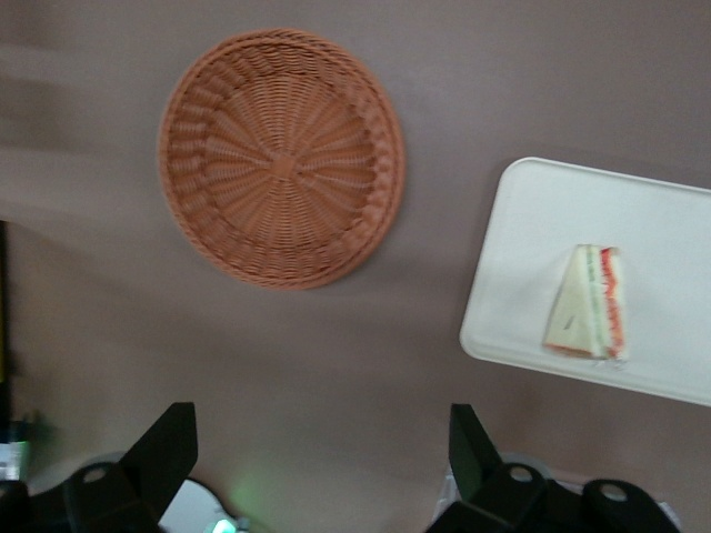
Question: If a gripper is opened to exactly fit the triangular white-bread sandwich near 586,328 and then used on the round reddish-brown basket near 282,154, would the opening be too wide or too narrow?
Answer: Too narrow

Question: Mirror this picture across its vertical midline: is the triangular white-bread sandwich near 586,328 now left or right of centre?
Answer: Left

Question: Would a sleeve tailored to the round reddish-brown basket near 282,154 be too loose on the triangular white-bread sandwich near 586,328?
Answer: Yes

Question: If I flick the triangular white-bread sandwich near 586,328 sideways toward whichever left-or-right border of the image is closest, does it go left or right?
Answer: Right

